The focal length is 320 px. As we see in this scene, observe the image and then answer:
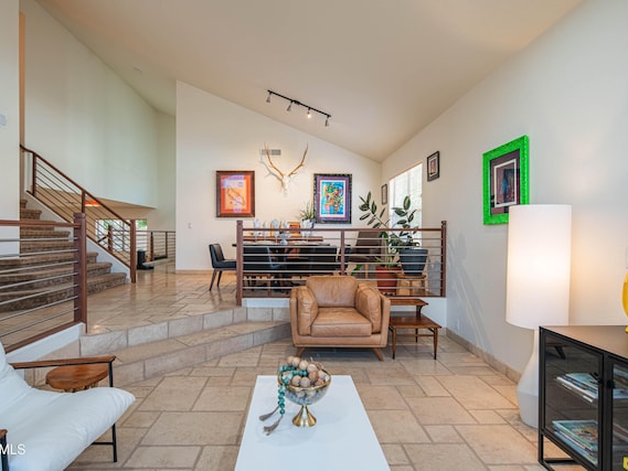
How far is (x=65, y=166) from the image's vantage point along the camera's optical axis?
5.85 meters

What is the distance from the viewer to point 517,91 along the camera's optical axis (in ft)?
9.05

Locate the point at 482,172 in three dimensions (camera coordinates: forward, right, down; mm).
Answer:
(3214, 1622, -607)

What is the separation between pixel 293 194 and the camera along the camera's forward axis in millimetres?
6873

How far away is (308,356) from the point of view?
342cm

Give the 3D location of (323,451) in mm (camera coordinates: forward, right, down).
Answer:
(1394, 40, 927)

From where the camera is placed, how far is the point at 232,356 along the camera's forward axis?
3.34 m

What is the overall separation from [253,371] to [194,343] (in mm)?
663

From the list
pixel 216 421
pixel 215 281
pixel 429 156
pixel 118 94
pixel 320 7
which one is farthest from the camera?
pixel 118 94

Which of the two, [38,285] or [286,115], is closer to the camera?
[38,285]

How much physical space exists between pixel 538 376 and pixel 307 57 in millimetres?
3891

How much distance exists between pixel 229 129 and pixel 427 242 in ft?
14.9

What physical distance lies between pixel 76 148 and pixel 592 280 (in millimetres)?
7804

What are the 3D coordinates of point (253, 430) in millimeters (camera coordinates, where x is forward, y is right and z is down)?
(1523, -290, 924)

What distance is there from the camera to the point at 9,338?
8.02ft

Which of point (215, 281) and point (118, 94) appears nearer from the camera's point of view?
point (215, 281)

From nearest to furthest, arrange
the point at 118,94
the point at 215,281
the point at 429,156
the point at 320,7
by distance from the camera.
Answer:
the point at 320,7 → the point at 429,156 → the point at 215,281 → the point at 118,94

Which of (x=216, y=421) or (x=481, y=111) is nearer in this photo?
(x=216, y=421)

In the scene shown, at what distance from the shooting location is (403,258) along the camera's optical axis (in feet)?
14.1

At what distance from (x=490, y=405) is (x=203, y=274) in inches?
215

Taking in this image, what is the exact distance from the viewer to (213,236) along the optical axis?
665 centimetres

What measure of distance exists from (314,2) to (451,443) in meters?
3.64

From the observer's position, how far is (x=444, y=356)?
3.46 metres
